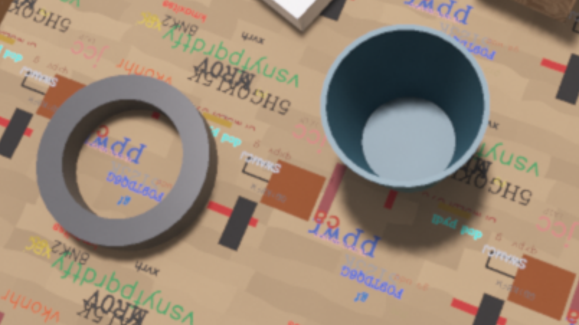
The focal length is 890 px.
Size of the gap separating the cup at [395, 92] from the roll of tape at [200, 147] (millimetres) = 85
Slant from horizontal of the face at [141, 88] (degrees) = 0
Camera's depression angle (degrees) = 74
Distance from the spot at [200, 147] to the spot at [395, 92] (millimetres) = 125
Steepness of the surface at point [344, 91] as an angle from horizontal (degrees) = 81
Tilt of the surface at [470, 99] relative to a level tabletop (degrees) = 81
